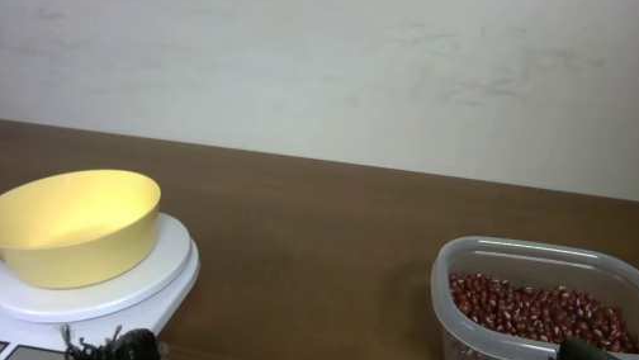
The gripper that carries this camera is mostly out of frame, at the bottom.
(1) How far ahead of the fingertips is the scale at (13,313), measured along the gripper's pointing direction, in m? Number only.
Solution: 0.151
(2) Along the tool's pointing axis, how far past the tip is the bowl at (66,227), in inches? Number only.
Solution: 9.4
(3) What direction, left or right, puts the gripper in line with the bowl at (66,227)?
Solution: left
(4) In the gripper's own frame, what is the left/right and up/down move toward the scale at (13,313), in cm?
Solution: left 24.1, down 11.5
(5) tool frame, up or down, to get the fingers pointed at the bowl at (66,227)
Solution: down
